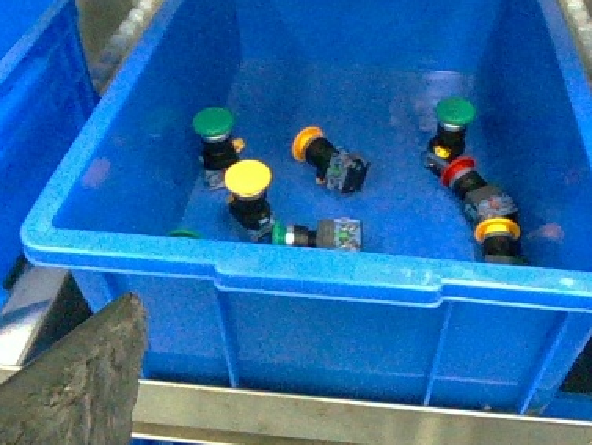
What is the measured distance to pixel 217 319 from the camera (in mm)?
403

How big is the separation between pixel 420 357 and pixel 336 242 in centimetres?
14.8

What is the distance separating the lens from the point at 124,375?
9.9 centimetres

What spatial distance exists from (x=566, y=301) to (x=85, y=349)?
295 millimetres

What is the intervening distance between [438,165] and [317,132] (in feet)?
0.42

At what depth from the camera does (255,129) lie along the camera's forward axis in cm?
69.2

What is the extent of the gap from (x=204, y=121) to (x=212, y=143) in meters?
0.02

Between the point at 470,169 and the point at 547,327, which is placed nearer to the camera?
the point at 547,327

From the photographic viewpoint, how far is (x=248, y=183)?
54.0cm

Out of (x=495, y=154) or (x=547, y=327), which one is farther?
(x=495, y=154)

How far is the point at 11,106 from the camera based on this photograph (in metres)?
0.50

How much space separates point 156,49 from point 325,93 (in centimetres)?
27.0

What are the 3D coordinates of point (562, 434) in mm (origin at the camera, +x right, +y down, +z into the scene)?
(173, 137, 403)

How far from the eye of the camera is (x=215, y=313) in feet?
1.31

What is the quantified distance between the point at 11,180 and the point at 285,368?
0.26m

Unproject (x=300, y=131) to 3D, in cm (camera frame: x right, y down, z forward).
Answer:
(0.6, -9.9, 67.6)

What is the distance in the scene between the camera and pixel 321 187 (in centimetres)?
61.8

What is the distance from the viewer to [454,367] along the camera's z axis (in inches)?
16.27

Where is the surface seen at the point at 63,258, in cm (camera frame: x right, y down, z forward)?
(-12.8, 2.0, 35.8)

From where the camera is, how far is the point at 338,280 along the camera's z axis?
0.33 metres
